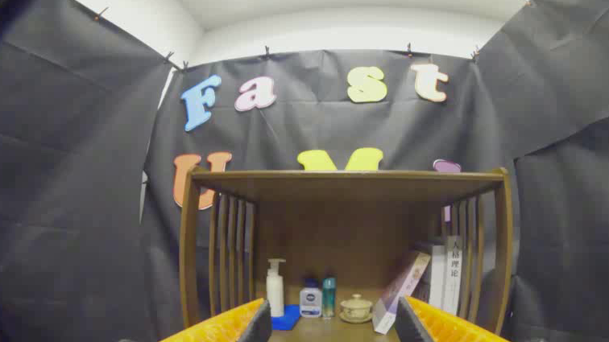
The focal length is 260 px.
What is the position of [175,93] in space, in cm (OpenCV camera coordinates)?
(-77.4, -54.3, 134.0)

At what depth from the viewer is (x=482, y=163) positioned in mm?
943

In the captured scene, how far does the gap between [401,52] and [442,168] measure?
32.23 inches

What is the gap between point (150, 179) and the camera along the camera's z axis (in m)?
1.141

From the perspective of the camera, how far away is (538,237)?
1.981ft

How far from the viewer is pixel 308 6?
1.984 meters

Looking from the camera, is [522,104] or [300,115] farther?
[300,115]

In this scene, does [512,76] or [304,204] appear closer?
[304,204]

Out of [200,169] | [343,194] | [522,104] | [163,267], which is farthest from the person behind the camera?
[163,267]

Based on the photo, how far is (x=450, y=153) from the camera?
0.998 metres

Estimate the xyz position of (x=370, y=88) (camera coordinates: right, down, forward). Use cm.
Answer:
(31.2, -47.4, 118.4)

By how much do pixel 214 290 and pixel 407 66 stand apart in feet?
4.572

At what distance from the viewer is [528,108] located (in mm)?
715

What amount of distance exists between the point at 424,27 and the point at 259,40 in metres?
1.339

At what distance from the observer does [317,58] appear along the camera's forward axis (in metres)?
1.320

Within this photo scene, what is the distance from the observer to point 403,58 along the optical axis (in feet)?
4.045

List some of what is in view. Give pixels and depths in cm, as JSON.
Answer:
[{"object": "slim teal bottle", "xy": [328, 297], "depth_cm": 59.6}, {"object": "white pump bottle", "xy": [275, 288], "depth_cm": 58.4}, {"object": "blue cloth", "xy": [285, 320], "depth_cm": 52.6}]

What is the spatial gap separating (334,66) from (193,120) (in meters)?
0.803
